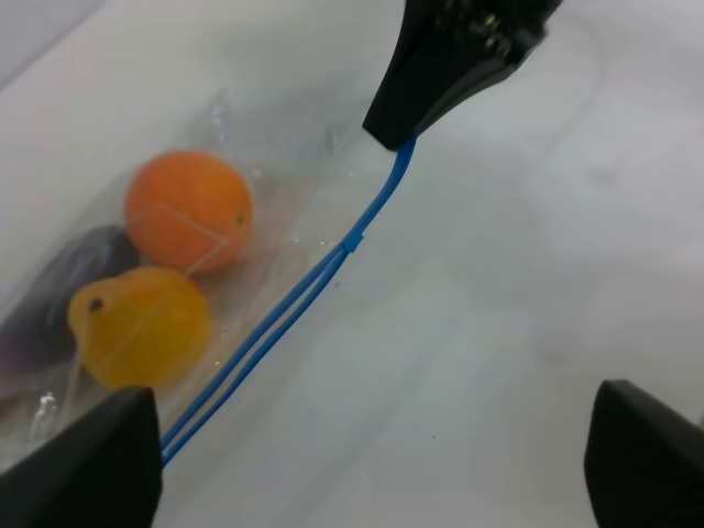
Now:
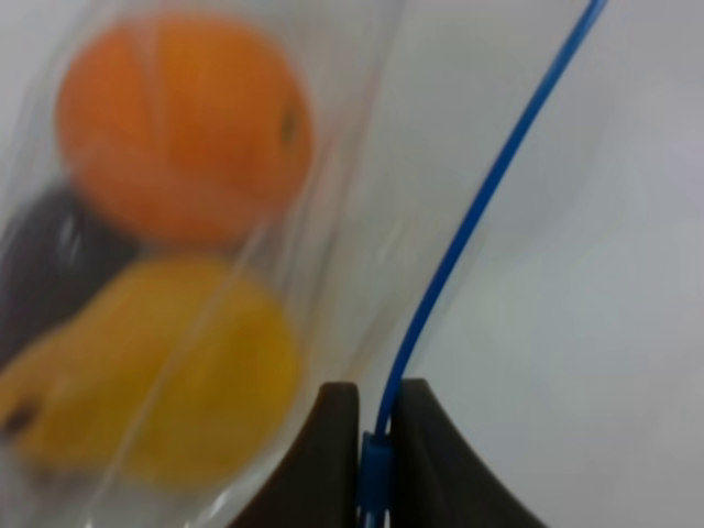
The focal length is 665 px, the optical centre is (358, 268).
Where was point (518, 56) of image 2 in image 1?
[374, 246]
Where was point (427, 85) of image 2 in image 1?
[330, 248]
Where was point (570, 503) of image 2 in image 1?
[346, 449]
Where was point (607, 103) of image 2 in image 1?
[407, 275]
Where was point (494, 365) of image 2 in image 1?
[327, 381]
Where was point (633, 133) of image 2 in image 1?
[414, 290]
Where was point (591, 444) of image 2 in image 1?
[362, 423]
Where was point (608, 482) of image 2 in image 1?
[366, 441]
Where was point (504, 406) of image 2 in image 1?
[327, 400]
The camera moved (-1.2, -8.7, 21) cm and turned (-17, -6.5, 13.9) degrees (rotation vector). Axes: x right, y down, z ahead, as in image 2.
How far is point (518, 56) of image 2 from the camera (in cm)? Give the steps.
In image 1: (374, 246)
Lens distortion: small
Corrected for the turn = (374, 246) rotated by (17, 6.5, -13.9) degrees = (422, 28)
Disparity in x = 422 - 518 = -96 px
Pixels from centre = 422 - 358 = 64 px
Depth = (focal length * move right - pixels from centre * move ahead) / disparity = (665 * (-1.2) - 64 * 21) / (-96) = (-798 - 1344) / (-96) = -2142 / (-96) = 22.3 cm
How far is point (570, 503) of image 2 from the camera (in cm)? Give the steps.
In image 1: (346, 449)
Lens distortion: small
Corrected for the turn = (346, 449) rotated by (17, 6.5, -13.9) degrees = (440, 238)
Disparity in y = 238 - 503 = -265 px
Pixels from centre = 238 - 268 = -30 px
Depth = (focal length * move down - pixels from centre * move ahead) / disparity = (665 * (-8.7) - (-30) * 21) / (-265) = (-5785.5 - (-630)) / (-265) = -5155.5 / (-265) = 19.5 cm
